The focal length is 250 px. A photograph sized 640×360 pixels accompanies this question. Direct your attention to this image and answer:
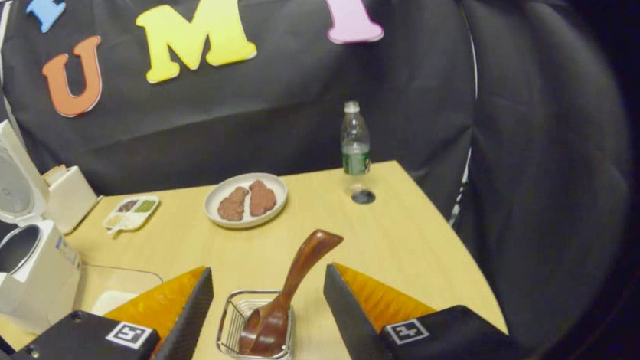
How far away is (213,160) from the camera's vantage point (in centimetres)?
72.0

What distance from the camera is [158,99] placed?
1.987ft

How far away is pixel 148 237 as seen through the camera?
1.494ft

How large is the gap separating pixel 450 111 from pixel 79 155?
1390 millimetres

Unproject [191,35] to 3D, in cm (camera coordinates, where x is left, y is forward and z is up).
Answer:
(36.0, 54.7, 50.3)

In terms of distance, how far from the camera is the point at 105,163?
632mm

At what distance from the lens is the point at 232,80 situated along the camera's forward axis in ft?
2.072

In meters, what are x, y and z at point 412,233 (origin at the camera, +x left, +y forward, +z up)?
(-0.178, 0.433, -0.111)

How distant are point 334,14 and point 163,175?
31.93 inches

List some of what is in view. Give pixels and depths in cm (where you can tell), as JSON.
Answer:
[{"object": "brown wooden spoon", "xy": [284, 296], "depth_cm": 22.1}, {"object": "cooker", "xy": [28, 273]}, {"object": "water bottle", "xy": [355, 146]}, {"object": "wire chopstick holder", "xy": [291, 359]}]

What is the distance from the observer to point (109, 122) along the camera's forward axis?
58.6cm

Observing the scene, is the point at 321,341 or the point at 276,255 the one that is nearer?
the point at 321,341

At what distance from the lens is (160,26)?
0.503 meters

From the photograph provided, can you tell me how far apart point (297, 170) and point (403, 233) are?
1.449 ft

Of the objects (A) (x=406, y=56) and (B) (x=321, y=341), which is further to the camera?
(A) (x=406, y=56)

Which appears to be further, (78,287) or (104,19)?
(104,19)

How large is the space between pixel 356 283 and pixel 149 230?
1.841 feet

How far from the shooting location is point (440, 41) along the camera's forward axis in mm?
643
